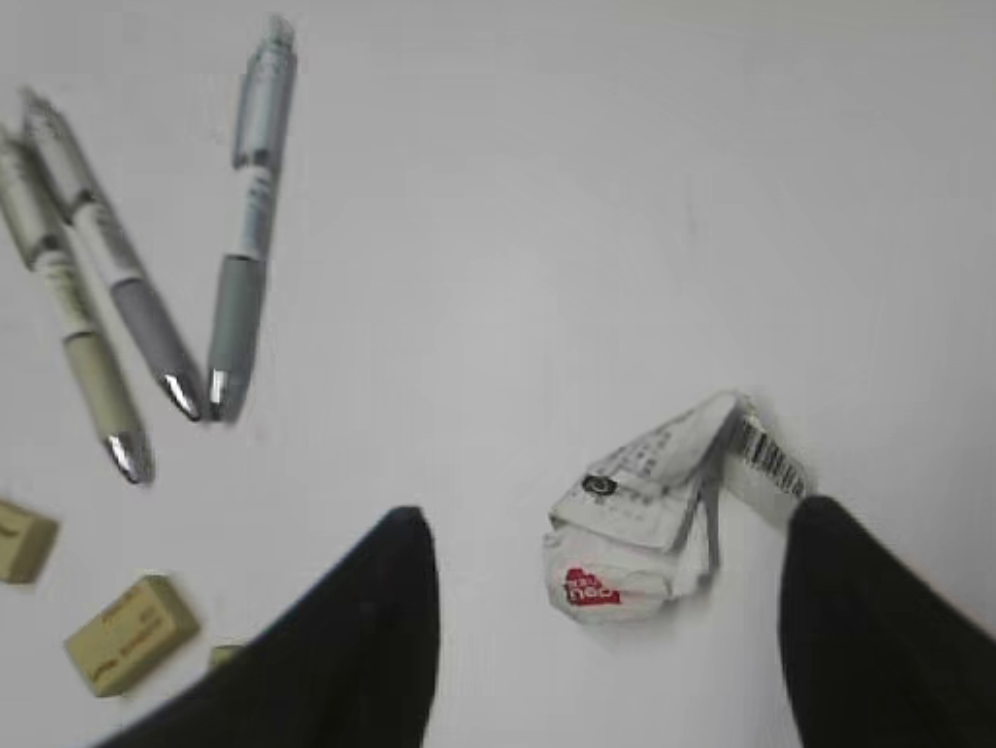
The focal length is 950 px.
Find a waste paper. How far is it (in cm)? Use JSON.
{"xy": [659, 502], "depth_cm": 26.6}
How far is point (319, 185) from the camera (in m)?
0.32
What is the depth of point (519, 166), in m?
0.31
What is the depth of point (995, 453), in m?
0.27
